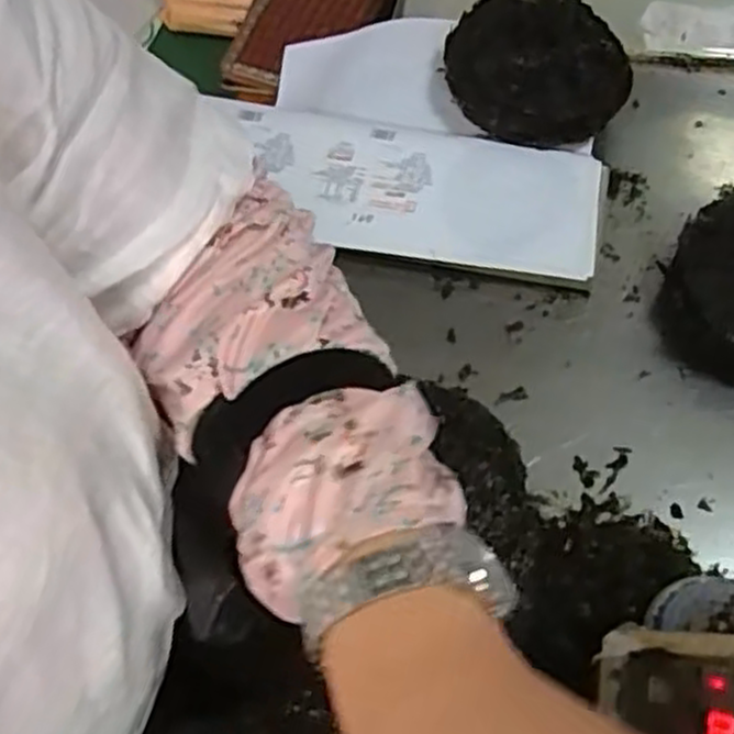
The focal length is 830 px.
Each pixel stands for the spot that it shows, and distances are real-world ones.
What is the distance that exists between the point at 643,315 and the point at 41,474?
28.80 inches

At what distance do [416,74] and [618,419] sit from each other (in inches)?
20.19

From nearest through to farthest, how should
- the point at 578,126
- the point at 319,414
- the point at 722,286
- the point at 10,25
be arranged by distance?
the point at 10,25
the point at 319,414
the point at 722,286
the point at 578,126

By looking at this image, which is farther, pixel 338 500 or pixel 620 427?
pixel 620 427

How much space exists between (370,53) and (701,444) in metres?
0.65

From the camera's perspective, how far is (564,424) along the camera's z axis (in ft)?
2.71

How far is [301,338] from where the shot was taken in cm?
31.2

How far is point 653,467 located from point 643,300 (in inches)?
7.44

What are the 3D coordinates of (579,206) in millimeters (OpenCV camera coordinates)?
(232, -175, 872)

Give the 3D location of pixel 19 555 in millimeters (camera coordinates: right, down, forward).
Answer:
(-97, 52, 262)

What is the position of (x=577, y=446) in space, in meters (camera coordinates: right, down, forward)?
(0.208, 0.077, 0.812)

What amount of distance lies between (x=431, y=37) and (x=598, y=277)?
0.38m

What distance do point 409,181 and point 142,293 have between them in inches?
24.64

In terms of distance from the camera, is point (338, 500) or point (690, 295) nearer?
point (338, 500)

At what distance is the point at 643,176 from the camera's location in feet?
3.06

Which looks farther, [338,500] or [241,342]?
[241,342]

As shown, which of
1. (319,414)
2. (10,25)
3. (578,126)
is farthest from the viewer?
(578,126)

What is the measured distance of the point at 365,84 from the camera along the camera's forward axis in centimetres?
108.4

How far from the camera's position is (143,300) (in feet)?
1.07

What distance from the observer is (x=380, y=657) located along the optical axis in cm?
24.6

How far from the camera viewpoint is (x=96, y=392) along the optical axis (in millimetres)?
287

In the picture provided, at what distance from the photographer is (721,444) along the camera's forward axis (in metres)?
0.81

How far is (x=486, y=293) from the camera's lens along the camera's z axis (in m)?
0.90
